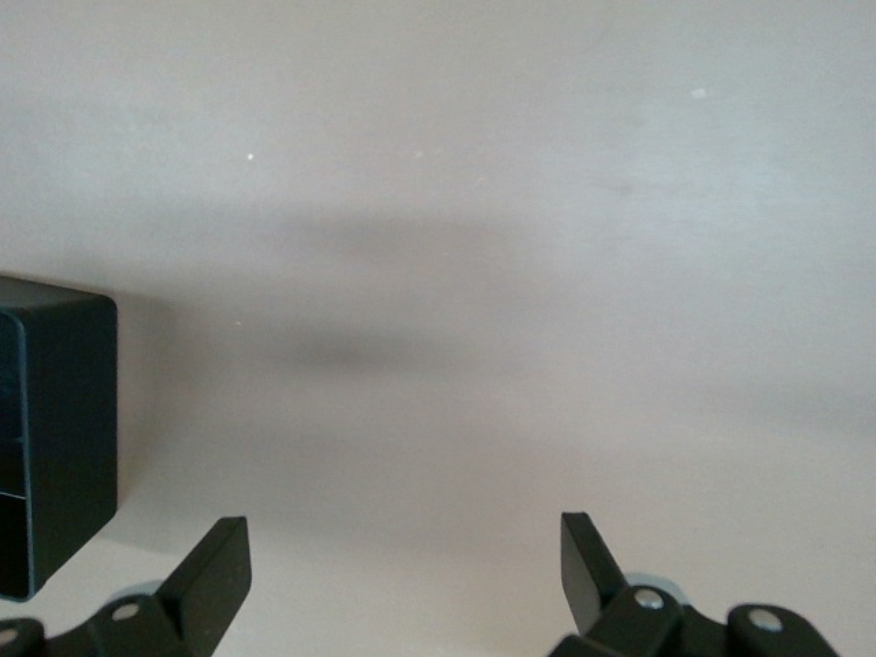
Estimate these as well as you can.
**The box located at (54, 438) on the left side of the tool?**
Yes.

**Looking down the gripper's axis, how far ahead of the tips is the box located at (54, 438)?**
0.236 metres.

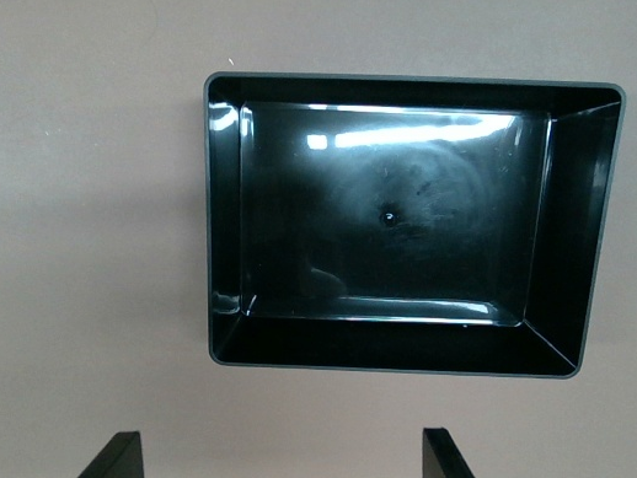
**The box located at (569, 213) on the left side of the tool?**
No.

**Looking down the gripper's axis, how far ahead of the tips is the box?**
0.274 metres.

